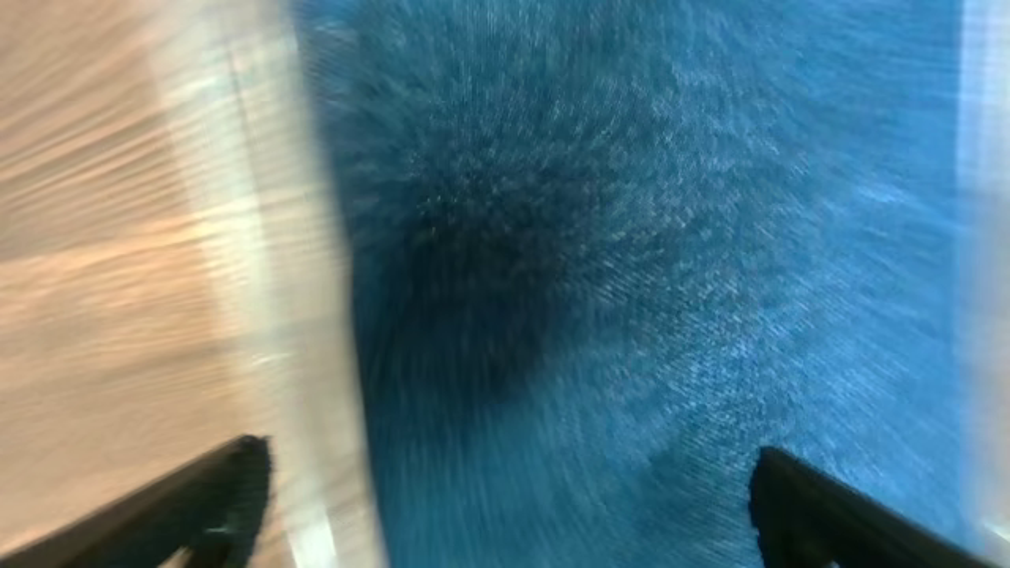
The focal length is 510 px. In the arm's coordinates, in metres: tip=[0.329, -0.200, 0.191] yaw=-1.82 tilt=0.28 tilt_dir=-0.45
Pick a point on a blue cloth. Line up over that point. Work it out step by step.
Blue cloth: pixel (647, 190)
Going straight down, the gripper lands at: (486, 281)
Offset right in the image ≈ 0.087 m
Offset up in the image ≈ 0.051 m
Image right, in the arm's axes = (cos(yaw), sin(yaw)) = (cos(-1.82), sin(-1.82)) = (-0.247, -0.969)
Image up, in the arm's axes = (-sin(yaw), cos(yaw)) = (0.969, -0.247)
Move = offset right * image right + offset up * image up = 0.087 * (-0.247, -0.969) + 0.051 * (0.969, -0.247) = (0.028, -0.097) m
Target = tip + move = (0.329, -0.200) + (0.028, -0.097) = (0.357, -0.297) m
Distance to move = sqrt(0.028^2 + (-0.097)^2) = 0.101 m
Lined up before the move (within 0.02 m)? 0.101 >= 0.02, so no
